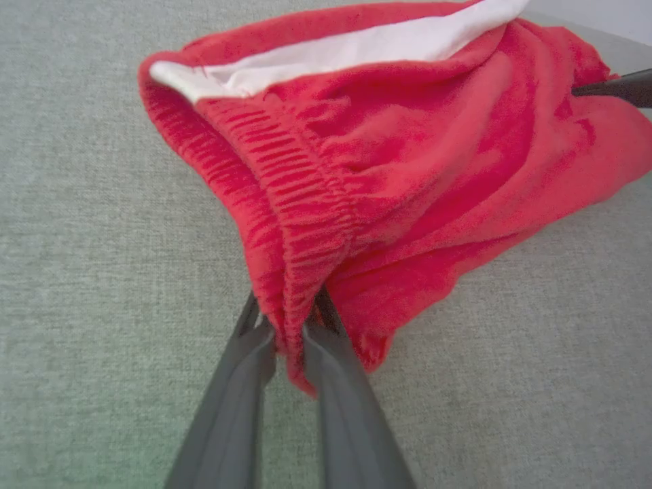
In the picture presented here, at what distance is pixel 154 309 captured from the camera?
0.105m

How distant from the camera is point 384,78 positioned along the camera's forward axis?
130mm

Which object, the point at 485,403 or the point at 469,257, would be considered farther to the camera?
the point at 469,257

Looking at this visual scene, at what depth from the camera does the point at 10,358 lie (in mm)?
89

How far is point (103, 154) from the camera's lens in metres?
0.124

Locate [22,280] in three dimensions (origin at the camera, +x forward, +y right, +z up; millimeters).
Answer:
(98, -98, -12)

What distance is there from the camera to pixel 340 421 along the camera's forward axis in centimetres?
6.0

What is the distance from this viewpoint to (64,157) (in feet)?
0.392

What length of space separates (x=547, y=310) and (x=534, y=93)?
0.106m

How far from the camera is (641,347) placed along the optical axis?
0.155 metres

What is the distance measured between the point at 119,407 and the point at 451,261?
13.1 centimetres

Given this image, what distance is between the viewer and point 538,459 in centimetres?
12.2

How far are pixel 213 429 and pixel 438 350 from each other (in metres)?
0.096

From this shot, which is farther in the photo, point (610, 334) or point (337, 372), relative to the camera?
point (610, 334)

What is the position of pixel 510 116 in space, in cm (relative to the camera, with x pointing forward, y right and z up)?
(16.1, 8.5, 6.0)

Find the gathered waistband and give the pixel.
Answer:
(289, 223)

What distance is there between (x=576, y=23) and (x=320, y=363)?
0.478m

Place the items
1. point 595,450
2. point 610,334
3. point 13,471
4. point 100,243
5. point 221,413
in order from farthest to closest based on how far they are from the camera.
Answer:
point 610,334 → point 595,450 → point 100,243 → point 13,471 → point 221,413
